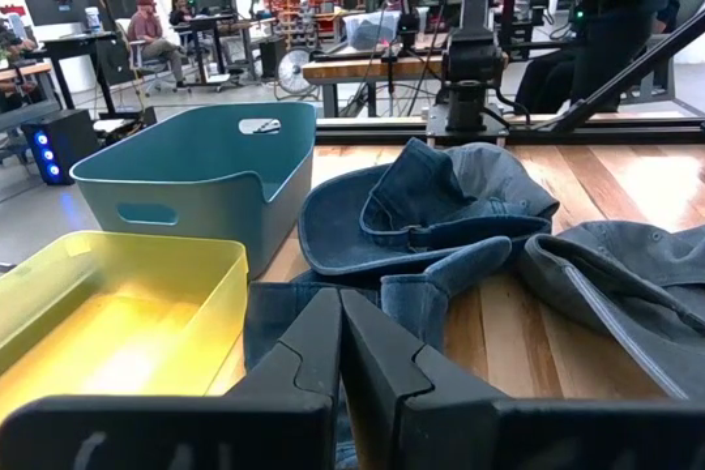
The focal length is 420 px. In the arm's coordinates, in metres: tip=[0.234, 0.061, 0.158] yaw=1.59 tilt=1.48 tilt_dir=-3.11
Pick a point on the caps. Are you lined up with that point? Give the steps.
Caps: pixel (434, 208)
Going straight down, the gripper lands: below the image
Gap right in the image ≈ 0.113 m
Gap up in the image ≈ 0.330 m
Image right, in the arm's axes = (cos(yaw), sin(yaw)) = (cos(1.59), sin(1.59)) = (-0.019, 1.000)
Image up, in the arm's axes = (-sin(yaw), cos(yaw)) = (-1.000, -0.019)
Move = gap right × image right + gap up × image up = 0.113 × (-0.019, 1.000) + 0.330 × (-1.000, -0.019) = (-0.332, 0.107) m
Goal = tip + move = (0.234, 0.061) + (-0.332, 0.107) = (-0.098, 0.168) m
Length of the move = √((-0.332)² + 0.107²) = 0.349 m
Lined up (within 0.02 m)? 0.349 ≥ 0.02, so no
